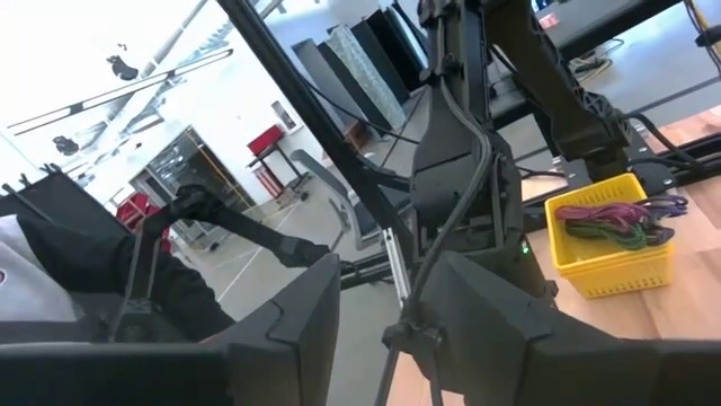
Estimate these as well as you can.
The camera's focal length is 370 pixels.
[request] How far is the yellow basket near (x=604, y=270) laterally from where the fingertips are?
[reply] Estimate: 26.7 cm right.
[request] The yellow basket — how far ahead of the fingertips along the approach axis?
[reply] 26.1 cm.
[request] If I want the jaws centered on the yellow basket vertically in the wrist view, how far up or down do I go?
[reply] 15.5 cm down relative to the gripper axis.
